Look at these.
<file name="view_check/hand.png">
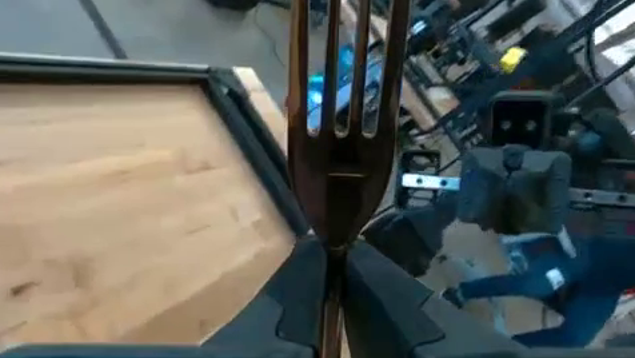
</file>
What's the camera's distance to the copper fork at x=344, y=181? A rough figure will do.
About 0.09 meters from the camera.
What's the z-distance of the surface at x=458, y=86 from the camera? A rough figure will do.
Its depth is about 2.95 meters.
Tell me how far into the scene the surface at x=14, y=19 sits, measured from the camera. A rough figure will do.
1.51 meters.
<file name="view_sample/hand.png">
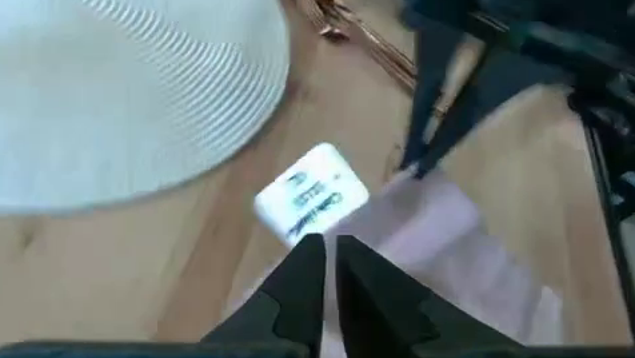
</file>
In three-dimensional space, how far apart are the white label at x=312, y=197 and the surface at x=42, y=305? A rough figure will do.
It comes to 0.15 meters.
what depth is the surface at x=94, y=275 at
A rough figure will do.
Depth: 0.22 meters.
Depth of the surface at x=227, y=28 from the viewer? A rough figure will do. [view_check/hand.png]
Around 2.74 meters.
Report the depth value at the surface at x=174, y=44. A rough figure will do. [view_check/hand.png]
Roughly 2.19 meters.
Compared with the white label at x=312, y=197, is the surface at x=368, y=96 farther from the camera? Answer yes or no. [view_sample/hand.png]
Yes
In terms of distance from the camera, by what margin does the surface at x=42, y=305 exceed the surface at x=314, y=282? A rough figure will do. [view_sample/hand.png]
Close to 0.13 meters.
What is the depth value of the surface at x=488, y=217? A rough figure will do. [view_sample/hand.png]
Maybe 0.37 meters.
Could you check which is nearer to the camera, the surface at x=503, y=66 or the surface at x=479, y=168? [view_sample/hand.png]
Should be the surface at x=503, y=66.
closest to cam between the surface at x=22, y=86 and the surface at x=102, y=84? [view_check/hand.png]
That would be the surface at x=22, y=86.
